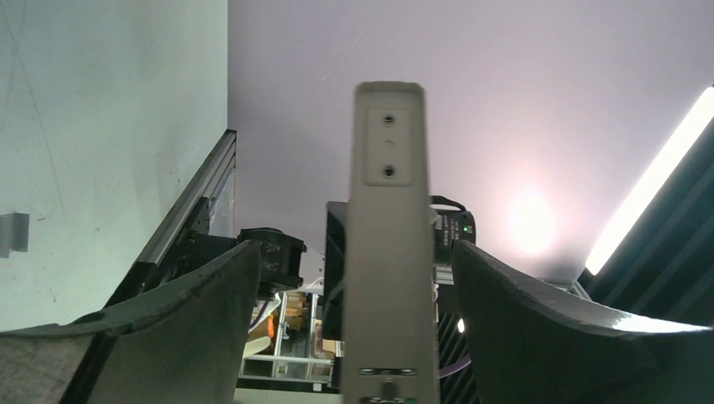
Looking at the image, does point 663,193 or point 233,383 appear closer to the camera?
point 233,383

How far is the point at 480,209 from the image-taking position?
833 mm

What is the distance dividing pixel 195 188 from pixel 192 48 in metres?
0.194

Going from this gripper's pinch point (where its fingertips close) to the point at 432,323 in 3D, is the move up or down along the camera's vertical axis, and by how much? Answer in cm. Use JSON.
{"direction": "down", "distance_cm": 3.0}

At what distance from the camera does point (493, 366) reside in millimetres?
103

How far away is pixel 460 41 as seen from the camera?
2.105 feet

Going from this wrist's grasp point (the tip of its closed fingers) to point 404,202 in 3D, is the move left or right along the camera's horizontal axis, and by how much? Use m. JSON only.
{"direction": "right", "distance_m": 0.021}

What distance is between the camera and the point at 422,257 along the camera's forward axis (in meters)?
0.150

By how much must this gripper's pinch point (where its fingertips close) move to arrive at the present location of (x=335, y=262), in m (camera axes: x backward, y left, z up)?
(-0.095, 0.014, -0.022)

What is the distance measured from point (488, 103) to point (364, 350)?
2.193ft

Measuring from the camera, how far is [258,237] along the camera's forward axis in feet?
1.500

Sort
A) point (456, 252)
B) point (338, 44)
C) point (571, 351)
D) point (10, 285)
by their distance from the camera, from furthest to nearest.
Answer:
1. point (338, 44)
2. point (10, 285)
3. point (456, 252)
4. point (571, 351)

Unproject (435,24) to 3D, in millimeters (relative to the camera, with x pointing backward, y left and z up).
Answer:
(-625, -134, 310)

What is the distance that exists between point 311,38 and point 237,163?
0.965 ft

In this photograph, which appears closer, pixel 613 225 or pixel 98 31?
pixel 98 31

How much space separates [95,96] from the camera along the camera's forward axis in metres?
0.252

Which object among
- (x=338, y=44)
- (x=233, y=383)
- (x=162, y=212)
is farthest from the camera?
(x=338, y=44)

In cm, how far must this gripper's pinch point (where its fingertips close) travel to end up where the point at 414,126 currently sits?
6.1

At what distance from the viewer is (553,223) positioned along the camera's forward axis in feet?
2.854

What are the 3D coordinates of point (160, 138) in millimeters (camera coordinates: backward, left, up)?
(-371, 205, 67)

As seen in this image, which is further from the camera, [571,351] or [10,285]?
[10,285]

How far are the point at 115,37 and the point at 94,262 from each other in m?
0.172

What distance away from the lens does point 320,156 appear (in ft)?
2.467

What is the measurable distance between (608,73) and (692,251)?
1.449 meters

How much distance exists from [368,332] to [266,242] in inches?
13.28

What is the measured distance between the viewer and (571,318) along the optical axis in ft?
0.225

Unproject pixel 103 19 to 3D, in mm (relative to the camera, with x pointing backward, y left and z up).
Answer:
(-249, 178, 128)
